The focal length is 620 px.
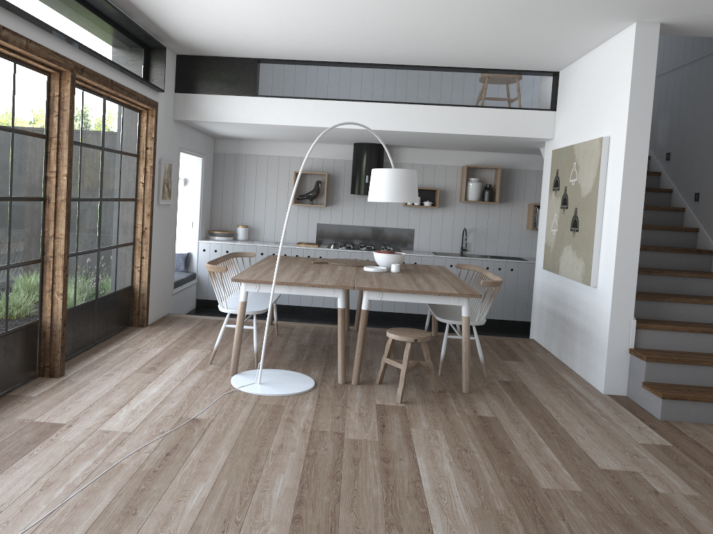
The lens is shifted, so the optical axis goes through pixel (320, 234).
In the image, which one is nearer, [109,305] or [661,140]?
[109,305]

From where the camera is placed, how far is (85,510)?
2.63 m

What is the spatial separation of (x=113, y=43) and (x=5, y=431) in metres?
3.31

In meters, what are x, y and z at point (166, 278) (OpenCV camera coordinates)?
(-1.70, 0.49, 6.75)

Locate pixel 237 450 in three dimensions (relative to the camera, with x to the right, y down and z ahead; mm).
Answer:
(-446, 1173, 3322)

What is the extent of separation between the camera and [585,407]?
4.41 metres

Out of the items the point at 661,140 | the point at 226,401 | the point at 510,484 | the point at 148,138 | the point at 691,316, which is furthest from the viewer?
the point at 661,140

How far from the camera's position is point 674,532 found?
2.73 metres

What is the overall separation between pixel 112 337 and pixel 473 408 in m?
3.31

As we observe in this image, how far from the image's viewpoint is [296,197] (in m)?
8.52

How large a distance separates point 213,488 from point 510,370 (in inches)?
128

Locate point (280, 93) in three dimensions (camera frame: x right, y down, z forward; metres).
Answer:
(-0.44, -1.52, 6.64)

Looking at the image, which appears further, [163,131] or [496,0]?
[163,131]

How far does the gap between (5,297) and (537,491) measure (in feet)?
10.9

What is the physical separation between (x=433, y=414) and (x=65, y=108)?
3.29m

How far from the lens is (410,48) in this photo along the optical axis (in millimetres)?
5778

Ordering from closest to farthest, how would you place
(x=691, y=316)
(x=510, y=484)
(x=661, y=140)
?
(x=510, y=484) < (x=691, y=316) < (x=661, y=140)

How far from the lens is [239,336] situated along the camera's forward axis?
15.4 ft

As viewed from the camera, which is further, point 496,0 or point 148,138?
point 148,138

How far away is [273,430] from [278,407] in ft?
1.33

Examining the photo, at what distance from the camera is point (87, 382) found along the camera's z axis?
4.32m

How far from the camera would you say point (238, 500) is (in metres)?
2.79

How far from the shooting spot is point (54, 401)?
3.91 metres
